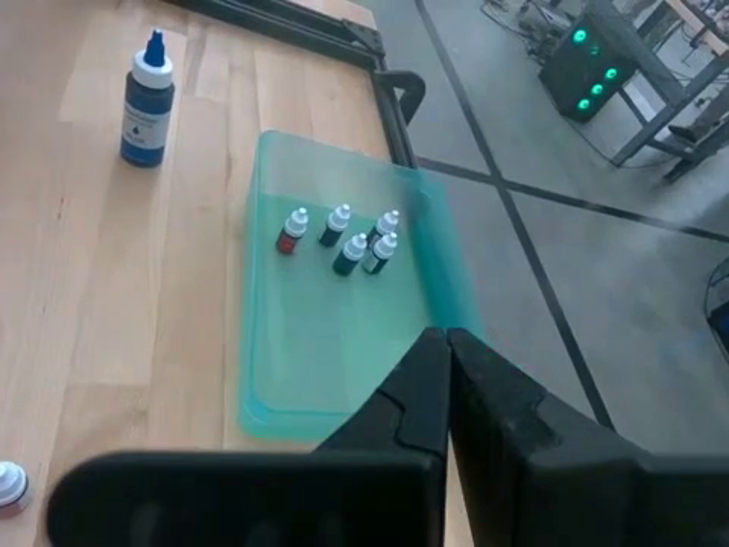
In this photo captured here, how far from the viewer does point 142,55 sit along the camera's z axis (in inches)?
14.65

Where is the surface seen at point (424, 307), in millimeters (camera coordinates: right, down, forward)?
(58, 33, 473)

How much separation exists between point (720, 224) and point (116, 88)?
407.4 centimetres

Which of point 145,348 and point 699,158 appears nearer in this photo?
point 145,348

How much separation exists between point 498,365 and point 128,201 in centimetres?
39.5

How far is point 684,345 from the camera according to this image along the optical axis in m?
2.29

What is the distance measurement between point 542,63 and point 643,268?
2086mm

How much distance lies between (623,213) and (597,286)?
85.7cm

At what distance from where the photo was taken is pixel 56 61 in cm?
46.4

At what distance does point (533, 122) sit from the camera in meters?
3.12

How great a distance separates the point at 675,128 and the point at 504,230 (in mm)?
2166

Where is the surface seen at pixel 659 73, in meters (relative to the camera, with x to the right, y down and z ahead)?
(1.925, -1.299, 3.086)

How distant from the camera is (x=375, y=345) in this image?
1.392ft

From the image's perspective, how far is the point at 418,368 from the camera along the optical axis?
0.266 feet

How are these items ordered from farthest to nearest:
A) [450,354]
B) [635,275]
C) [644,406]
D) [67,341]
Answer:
[635,275]
[644,406]
[67,341]
[450,354]

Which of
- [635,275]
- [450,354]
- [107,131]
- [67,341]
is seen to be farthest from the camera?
[635,275]

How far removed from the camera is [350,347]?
41.2cm

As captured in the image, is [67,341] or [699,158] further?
[699,158]

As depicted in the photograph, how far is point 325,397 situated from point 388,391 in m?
0.32

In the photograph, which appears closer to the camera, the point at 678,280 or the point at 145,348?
the point at 145,348

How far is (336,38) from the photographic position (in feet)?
2.24

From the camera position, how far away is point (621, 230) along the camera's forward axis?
2.73 m

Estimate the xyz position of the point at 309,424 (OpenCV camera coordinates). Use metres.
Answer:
(-0.038, 0.106, 0.348)
